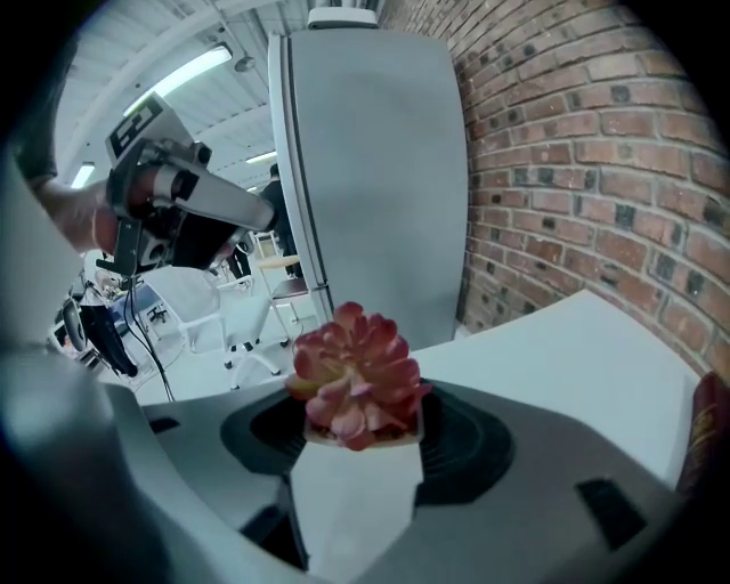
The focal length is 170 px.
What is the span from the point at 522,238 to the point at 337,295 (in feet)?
1.942

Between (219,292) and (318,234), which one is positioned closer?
(318,234)

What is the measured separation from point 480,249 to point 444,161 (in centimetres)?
33.4

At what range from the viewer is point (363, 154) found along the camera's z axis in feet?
1.247

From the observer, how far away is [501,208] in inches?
16.55

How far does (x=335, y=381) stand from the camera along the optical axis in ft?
0.231

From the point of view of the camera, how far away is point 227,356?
110.1 centimetres

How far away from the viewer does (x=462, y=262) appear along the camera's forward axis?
1.912 feet

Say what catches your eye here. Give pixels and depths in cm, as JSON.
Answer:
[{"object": "flowers", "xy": [356, 375], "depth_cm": 7.1}, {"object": "small white pot", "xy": [367, 437], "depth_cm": 6.0}]

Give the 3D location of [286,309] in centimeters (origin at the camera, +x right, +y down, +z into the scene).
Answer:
(-86.1, 19.3, 173.6)

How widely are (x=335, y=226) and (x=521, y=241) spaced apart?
0.535 metres

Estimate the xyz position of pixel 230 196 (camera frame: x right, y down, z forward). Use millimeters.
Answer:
(-98, -69, 95)

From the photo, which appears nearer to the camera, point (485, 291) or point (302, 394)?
point (302, 394)

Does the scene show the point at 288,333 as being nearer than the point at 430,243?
No

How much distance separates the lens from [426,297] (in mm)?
623

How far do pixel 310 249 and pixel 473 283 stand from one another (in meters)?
0.631

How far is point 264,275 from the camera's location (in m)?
1.038

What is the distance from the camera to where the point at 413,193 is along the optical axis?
44.8cm
